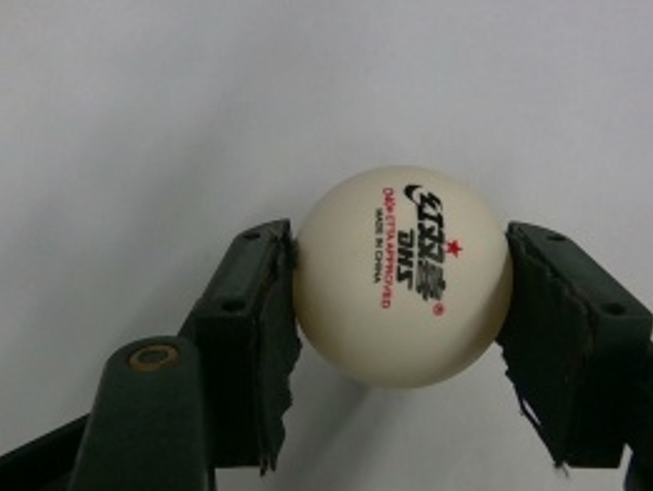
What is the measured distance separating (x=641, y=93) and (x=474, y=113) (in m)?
0.05

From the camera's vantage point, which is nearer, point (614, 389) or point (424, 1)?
point (614, 389)

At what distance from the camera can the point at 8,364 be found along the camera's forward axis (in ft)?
0.47

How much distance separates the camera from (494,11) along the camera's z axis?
0.16m

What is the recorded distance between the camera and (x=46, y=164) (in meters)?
0.15

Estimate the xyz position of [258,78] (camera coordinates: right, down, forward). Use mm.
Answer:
(-19, -47, 154)

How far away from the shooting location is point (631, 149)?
0.501 feet

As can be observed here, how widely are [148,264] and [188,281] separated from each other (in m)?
0.01

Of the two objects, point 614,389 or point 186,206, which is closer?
point 614,389

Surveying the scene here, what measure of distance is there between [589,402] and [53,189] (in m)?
0.14

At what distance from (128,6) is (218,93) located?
0.04 m

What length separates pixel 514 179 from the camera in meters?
0.15

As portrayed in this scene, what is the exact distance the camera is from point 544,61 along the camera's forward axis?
0.16m

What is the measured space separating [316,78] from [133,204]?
0.06m

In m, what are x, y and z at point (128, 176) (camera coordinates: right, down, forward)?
(-0.054, -0.019, 0.150)

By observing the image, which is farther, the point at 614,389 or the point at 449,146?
the point at 449,146

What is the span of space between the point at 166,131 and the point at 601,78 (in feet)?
0.41

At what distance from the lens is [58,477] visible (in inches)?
2.72

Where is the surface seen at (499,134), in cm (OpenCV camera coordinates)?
(4.9, -3.2, 15.3)

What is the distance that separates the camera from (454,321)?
0.09 meters

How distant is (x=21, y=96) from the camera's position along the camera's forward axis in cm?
15.3
